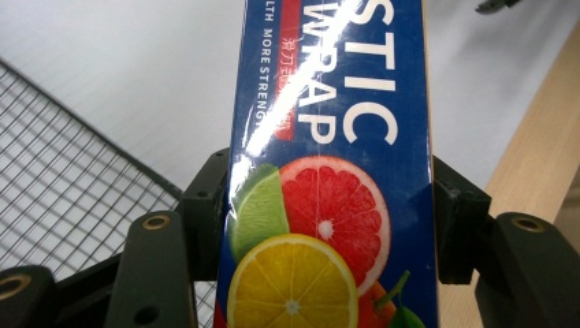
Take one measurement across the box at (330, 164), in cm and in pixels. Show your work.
True size ≈ 5.5 cm
Edge pixels: (230, 164), (430, 164)
Size in the image = 430 - 230 = 200 px
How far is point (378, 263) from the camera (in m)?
0.07
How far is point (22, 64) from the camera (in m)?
0.27
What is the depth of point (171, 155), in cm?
25.4
